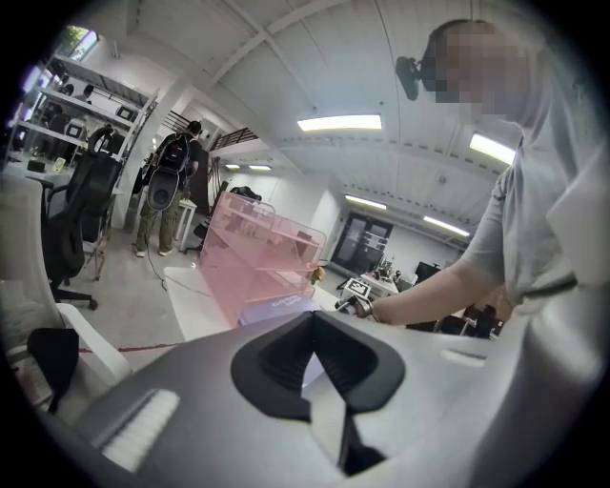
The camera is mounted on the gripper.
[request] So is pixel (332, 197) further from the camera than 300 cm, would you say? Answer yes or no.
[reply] Yes.
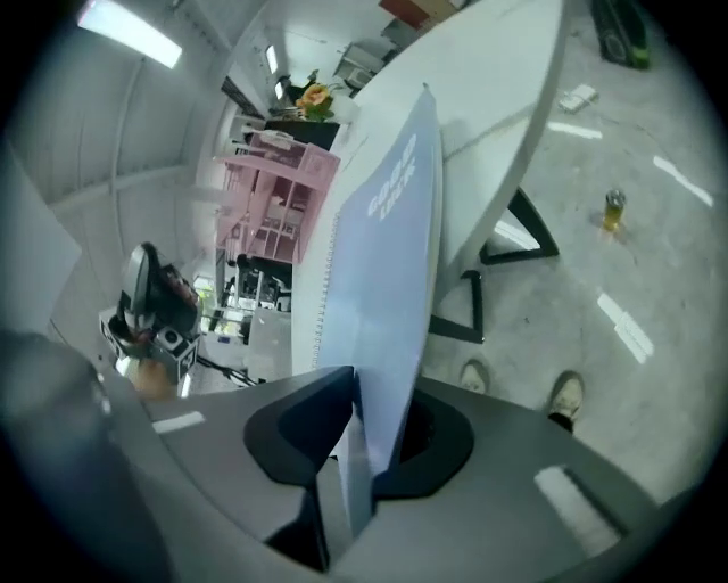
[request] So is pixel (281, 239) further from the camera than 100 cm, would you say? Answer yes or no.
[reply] No.
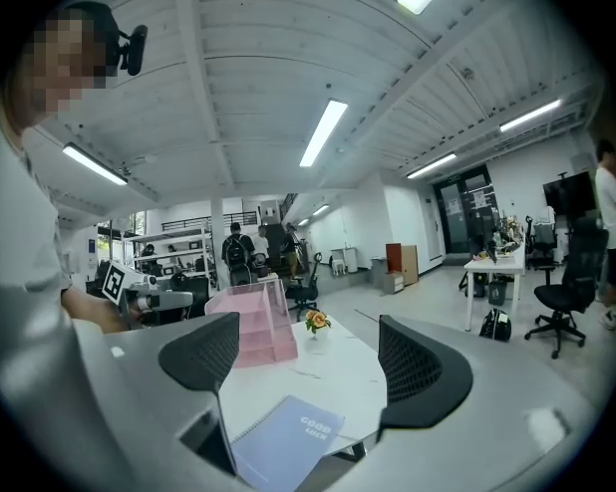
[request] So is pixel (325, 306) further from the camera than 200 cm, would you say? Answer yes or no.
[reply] Yes.
